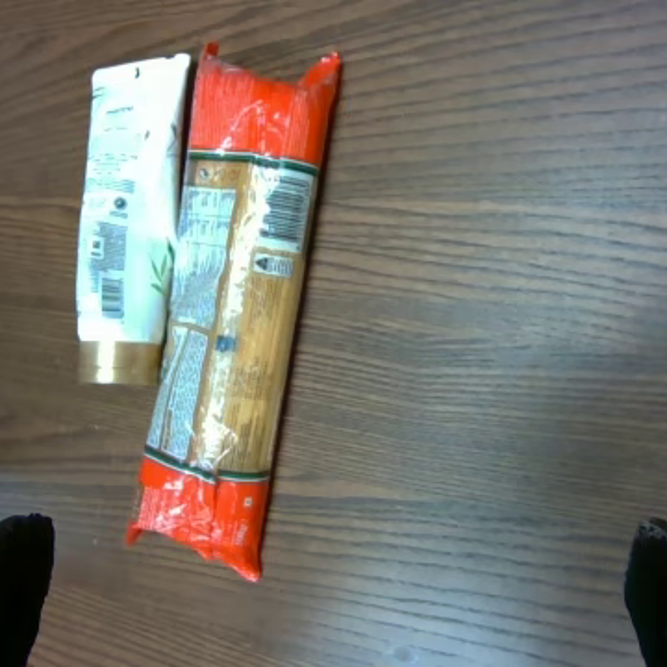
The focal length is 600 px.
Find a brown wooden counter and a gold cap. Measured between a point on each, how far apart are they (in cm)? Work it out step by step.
Brown wooden counter: pixel (636, 278), depth ~ 29.3 cm
Gold cap: pixel (121, 364), depth ~ 35.9 cm
Difference in the image plane ~ 27.9 cm
Depth difference = 35.9 - 29.3 = 6.6 cm
Straight-line distance = sqrt(difference in the image plane**2 + depth difference**2) = sqrt(27.9**2 + 6.6**2) = 28.7 cm
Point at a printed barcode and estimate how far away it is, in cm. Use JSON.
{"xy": [284, 210], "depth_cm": 33.4}
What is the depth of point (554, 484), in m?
0.31
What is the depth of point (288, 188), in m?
0.33
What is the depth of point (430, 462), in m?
0.34
